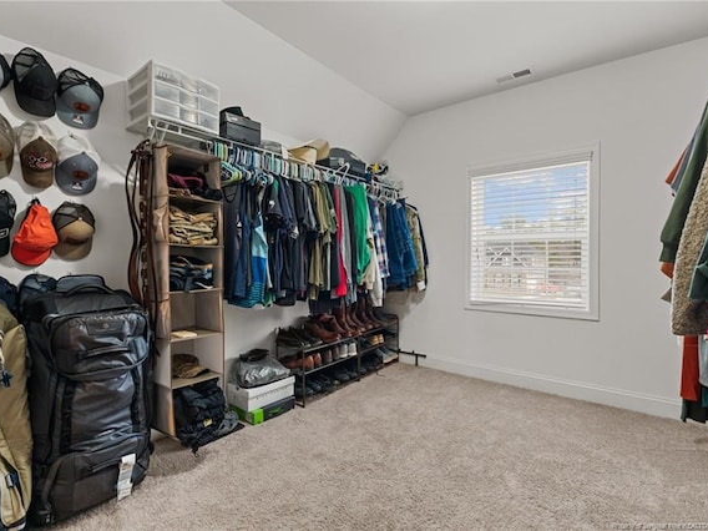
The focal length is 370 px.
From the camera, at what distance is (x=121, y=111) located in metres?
2.17

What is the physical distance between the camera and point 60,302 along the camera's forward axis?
5.48 feet

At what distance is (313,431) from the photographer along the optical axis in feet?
7.83

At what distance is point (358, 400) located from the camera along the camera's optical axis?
9.51 ft

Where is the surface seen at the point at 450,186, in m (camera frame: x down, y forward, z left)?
(-0.77, 3.67, -0.94)

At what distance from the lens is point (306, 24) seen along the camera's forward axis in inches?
93.1

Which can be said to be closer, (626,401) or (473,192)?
(626,401)

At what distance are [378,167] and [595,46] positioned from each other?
1.90 metres

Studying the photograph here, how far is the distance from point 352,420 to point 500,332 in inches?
65.2

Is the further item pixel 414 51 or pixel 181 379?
pixel 414 51

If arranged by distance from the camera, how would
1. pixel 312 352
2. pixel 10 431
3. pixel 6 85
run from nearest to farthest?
pixel 10 431
pixel 6 85
pixel 312 352

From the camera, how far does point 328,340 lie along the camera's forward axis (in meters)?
3.09

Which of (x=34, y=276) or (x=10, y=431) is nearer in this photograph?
(x=10, y=431)

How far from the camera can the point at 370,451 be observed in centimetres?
214

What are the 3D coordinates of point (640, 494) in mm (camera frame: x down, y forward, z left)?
(1079, 1788, -1347)

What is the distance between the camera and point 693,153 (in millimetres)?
1393

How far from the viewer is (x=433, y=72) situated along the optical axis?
3.02m

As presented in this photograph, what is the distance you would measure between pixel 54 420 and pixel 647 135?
12.9 feet

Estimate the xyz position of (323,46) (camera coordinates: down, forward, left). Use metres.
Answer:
(-1.54, 2.63, 0.22)

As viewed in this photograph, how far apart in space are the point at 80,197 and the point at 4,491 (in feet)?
4.59

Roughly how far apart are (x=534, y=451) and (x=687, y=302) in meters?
1.35

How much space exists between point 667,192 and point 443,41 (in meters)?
1.91

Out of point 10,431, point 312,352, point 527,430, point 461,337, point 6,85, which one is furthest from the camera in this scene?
point 461,337
